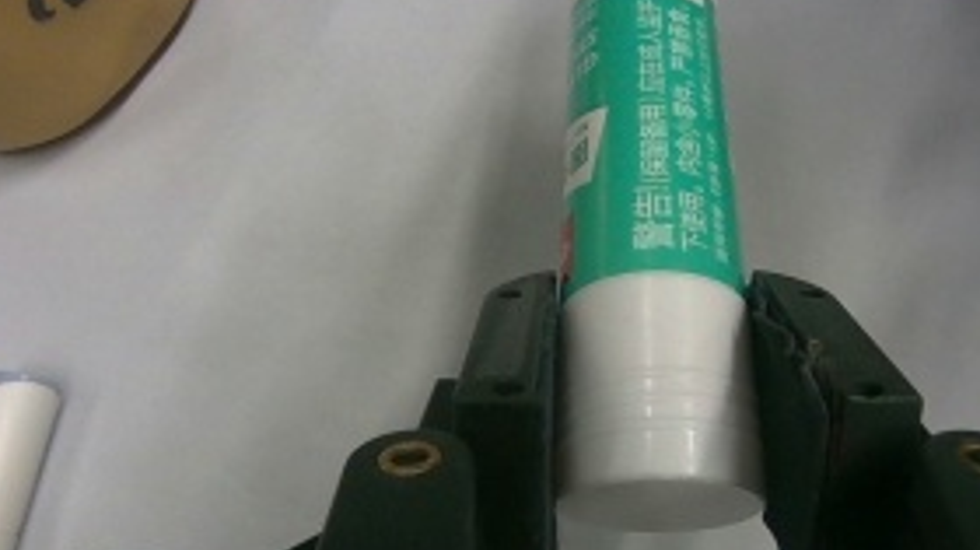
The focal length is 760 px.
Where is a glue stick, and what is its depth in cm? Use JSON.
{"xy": [659, 446], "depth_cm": 7.3}
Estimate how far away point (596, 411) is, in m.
0.077
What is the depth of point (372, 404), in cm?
15.1
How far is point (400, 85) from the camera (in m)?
0.179
